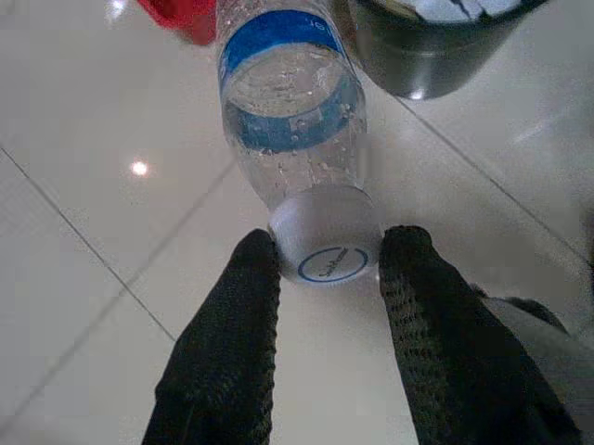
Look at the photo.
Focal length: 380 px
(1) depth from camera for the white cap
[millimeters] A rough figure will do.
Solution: around 93 millimeters
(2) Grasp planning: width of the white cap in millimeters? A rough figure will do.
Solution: around 28 millimeters
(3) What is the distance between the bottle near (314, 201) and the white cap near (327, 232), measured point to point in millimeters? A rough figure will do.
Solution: around 9 millimeters
